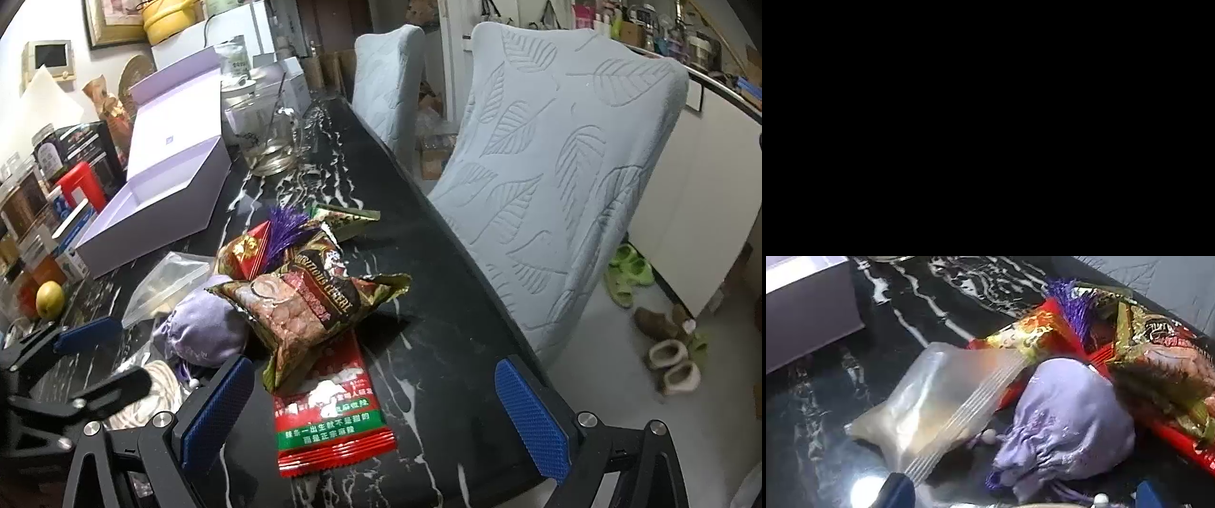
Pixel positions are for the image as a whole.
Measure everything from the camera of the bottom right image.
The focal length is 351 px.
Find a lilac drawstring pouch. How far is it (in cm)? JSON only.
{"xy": [1064, 431], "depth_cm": 15.1}
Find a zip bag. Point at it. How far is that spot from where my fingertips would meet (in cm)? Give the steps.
Where the fingertips would meet: pixel (1020, 475), depth ≈ 13.1 cm
Zip bag: pixel (938, 404), depth ≈ 15.3 cm
Ahead = object depth − fingertip depth = 15.3 − 13.1 = 2.2 cm
Right of the fingertips ≈ -3.7 cm
Down from the fingertips ≈ -2.6 cm
Straight-line distance = √(ahead² + right² + down²) = √(2.2² + (-3.7)² + (-2.6)²) = 5.0 cm
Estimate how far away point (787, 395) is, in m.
0.194
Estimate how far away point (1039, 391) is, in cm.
16.7
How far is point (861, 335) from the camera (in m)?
0.243
